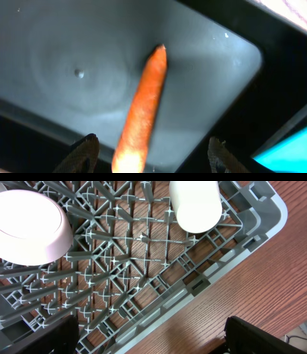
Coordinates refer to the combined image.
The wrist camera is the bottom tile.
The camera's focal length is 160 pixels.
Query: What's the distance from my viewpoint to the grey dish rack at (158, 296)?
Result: About 12.3 inches from the camera.
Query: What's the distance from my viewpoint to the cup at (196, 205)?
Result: About 7.5 inches from the camera.
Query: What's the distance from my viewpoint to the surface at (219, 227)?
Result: About 11.4 inches from the camera.
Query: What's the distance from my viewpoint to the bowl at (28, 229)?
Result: About 8.6 inches from the camera.
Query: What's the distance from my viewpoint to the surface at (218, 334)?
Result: About 12.8 inches from the camera.
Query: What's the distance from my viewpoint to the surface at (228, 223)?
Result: About 11.3 inches from the camera.
